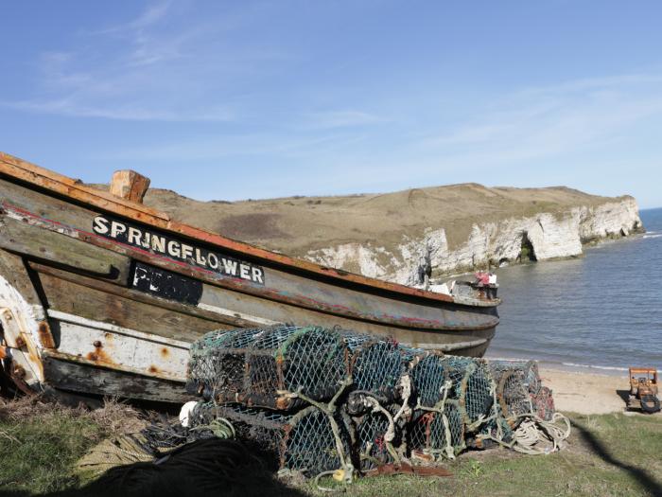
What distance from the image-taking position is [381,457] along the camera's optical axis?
16.9 feet

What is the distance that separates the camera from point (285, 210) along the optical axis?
4512cm

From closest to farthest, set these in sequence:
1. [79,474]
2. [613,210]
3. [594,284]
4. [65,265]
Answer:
[79,474] → [65,265] → [594,284] → [613,210]

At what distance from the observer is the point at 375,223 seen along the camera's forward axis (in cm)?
4372

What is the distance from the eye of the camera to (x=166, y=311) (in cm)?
621

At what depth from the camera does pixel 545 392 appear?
22.9 feet

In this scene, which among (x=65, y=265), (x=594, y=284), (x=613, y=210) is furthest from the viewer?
(x=613, y=210)

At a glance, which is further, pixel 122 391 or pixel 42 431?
pixel 122 391

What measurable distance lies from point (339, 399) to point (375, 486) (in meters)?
0.79

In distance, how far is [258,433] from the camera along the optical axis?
15.9ft

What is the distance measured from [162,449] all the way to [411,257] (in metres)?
33.3

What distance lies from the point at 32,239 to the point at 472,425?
16.3 feet

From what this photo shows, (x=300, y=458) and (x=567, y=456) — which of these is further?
(x=567, y=456)

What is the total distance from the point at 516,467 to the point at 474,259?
46.7m

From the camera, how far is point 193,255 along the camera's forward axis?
20.9 ft

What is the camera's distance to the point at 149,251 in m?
6.12

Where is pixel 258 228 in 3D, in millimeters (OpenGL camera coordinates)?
(-5212, 1431, -39125)

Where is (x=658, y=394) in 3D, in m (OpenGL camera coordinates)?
(7.05, -3.13, -11.69)

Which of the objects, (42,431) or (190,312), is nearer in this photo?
(42,431)

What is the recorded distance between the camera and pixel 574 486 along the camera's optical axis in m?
4.83

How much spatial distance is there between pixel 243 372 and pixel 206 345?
1.92 ft

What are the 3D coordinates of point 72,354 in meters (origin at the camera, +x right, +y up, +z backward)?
(-2.73, -1.12, -5.74)

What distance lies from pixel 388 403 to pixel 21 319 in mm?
3962
